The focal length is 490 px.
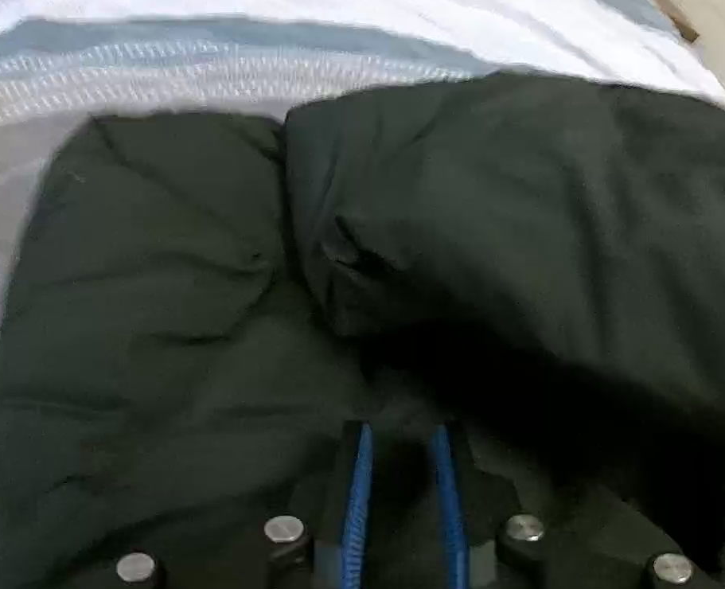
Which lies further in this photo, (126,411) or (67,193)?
(67,193)

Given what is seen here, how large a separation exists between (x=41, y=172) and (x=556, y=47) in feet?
1.683

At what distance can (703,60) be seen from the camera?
1229mm

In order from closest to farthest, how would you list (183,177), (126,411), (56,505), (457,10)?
1. (56,505)
2. (126,411)
3. (183,177)
4. (457,10)

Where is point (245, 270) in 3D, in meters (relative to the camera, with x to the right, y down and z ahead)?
(-0.039, -0.008, 0.161)

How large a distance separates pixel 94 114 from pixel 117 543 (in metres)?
0.250

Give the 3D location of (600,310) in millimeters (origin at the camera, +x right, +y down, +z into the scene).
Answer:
(54, 3, 102)

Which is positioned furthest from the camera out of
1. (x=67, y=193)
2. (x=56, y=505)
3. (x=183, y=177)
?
(x=183, y=177)

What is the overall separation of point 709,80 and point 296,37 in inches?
32.03

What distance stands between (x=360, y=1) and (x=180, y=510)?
1.408 feet

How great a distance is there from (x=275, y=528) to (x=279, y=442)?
60 millimetres

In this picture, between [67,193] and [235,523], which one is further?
[67,193]

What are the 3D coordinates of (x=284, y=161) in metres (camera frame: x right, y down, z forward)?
(-0.035, -0.058, 0.208)

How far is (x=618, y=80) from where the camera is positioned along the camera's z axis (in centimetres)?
49.1

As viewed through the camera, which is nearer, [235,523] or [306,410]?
[235,523]

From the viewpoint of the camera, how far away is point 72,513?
10.7cm

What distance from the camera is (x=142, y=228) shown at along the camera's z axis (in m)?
0.152

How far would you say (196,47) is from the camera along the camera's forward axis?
0.304 m

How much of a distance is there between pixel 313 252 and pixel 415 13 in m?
0.359

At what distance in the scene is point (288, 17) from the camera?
1.147ft

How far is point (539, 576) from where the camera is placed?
0.061 m

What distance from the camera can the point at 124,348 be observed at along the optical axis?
132mm

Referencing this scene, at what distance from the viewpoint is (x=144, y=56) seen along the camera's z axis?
28.6 centimetres
